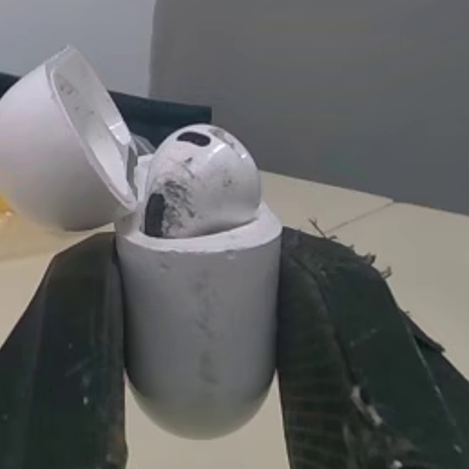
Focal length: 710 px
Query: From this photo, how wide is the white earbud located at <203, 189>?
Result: The white earbud located at <203, 189>: about 0.5 inches.
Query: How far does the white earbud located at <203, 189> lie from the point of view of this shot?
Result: Approximately 3.2 inches.
